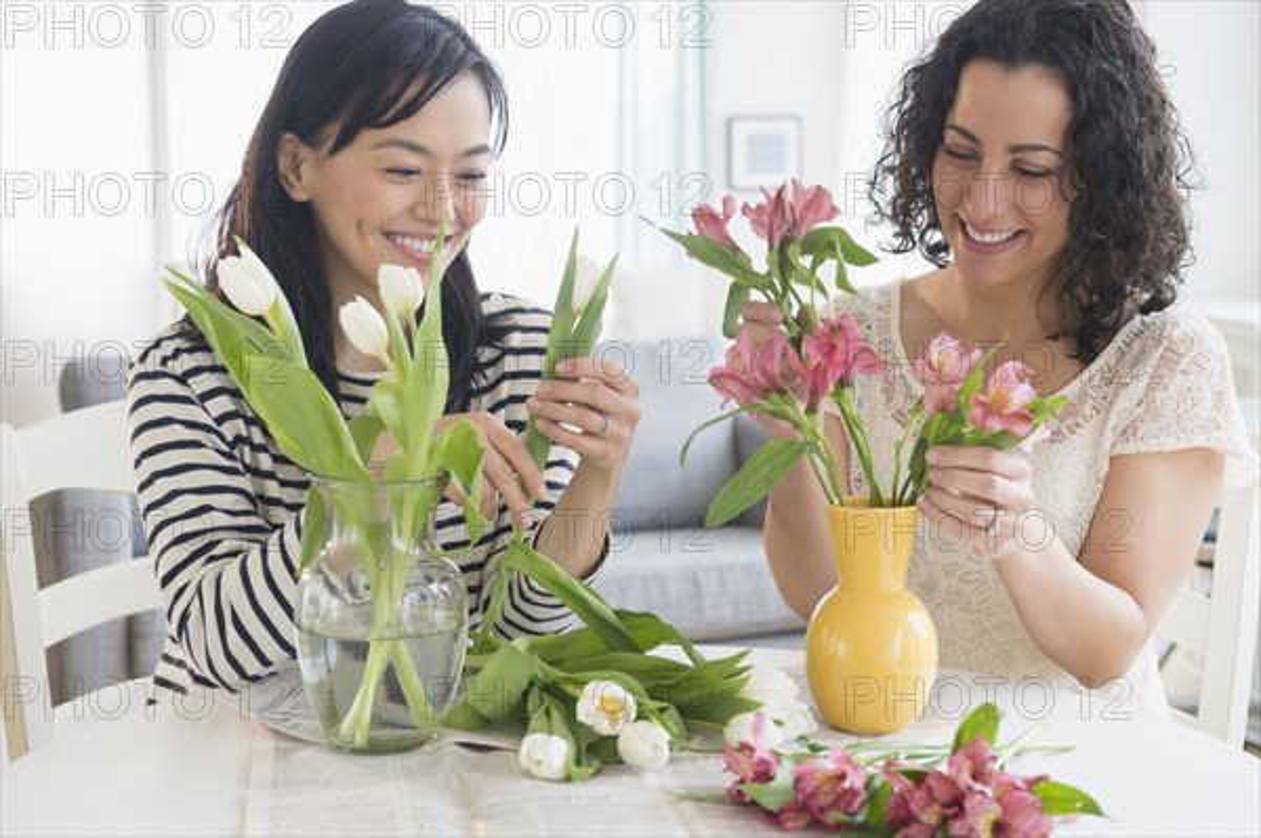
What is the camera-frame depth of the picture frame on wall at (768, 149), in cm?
742.0
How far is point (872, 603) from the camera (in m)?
2.213
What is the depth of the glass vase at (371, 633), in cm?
213.6
